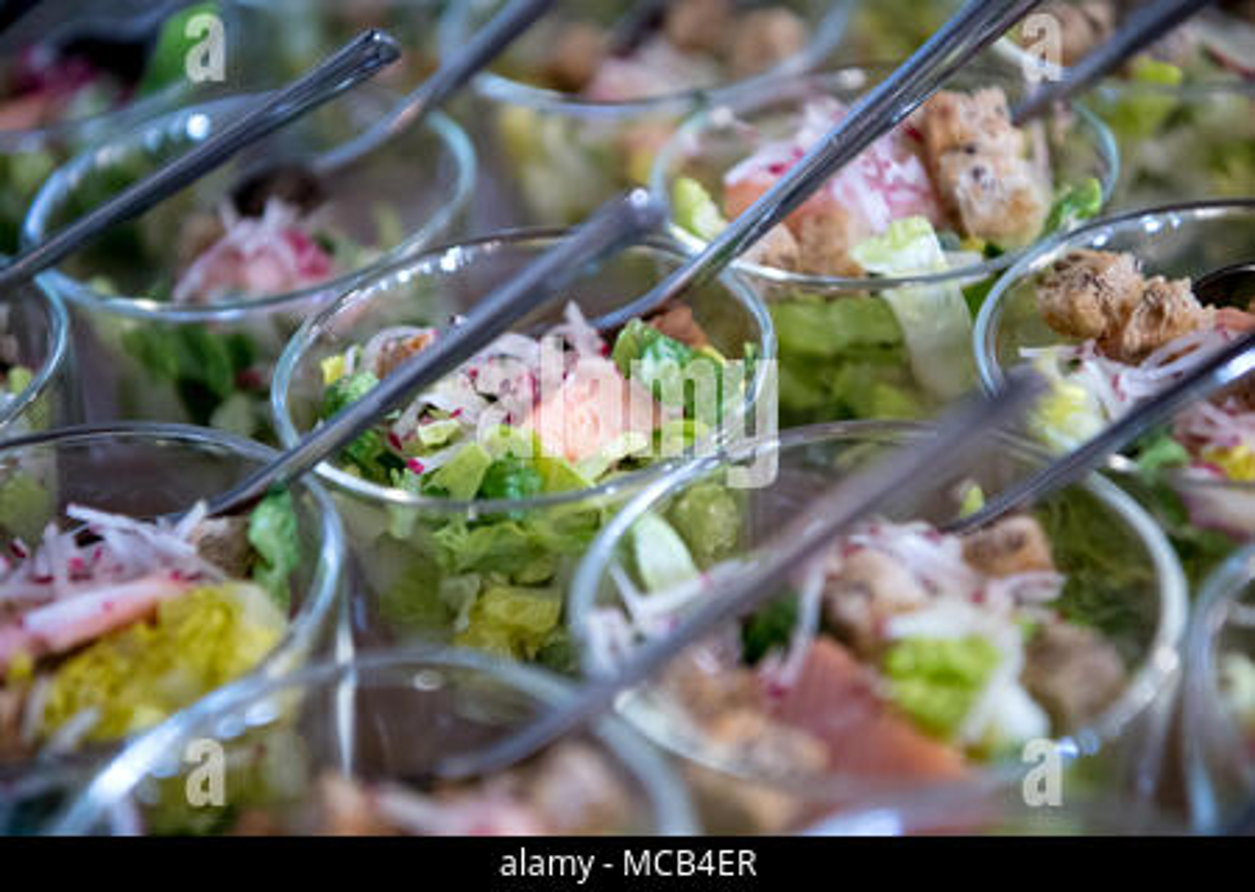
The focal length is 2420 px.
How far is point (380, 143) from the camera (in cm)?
42.3
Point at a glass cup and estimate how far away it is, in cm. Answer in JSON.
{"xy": [369, 751], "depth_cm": 27.7}
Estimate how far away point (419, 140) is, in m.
0.42
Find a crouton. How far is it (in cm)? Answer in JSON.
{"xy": [969, 124], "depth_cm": 38.3}
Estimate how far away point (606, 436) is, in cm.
32.9
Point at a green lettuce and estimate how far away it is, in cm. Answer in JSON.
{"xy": [274, 544], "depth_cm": 30.4}
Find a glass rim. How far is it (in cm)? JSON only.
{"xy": [355, 667], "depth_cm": 28.0}
